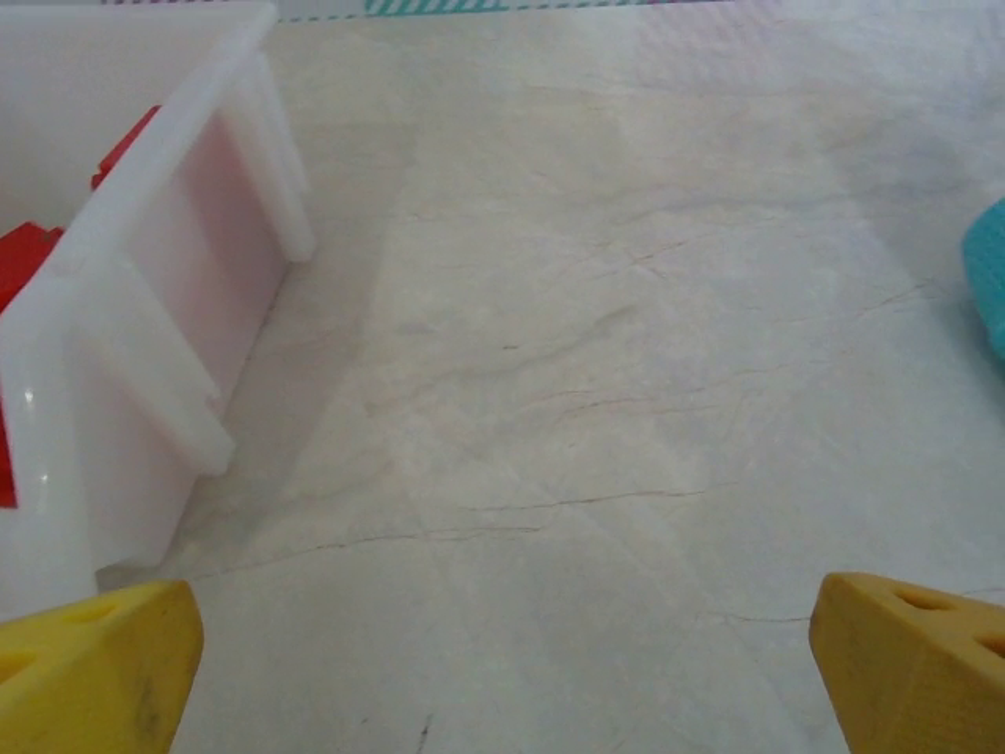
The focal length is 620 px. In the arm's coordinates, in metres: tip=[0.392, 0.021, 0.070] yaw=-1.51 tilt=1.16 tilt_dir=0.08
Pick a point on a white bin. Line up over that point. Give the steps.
White bin: pixel (143, 347)
Where the gripper would land: (518, 703)
Offset right in the image ≈ -0.081 m
Offset up in the image ≈ 0.062 m
Image right, in the arm's axes = (cos(yaw), sin(yaw)) = (cos(-1.51), sin(-1.51)) = (0.061, -0.998)
Image up, in the arm's axes = (-sin(yaw), cos(yaw)) = (0.998, 0.061)
Move = offset right × image right + offset up × image up = -0.081 × (0.061, -0.998) + 0.062 × (0.998, 0.061) = (0.057, 0.085) m
New position = tip + move = (0.392, 0.021) + (0.057, 0.085) = (0.449, 0.106) m
Length of the move = √(0.057² + 0.085²) = 0.102 m
Lined up already (within 0.02 m)? 0.102 ≥ 0.02, so no
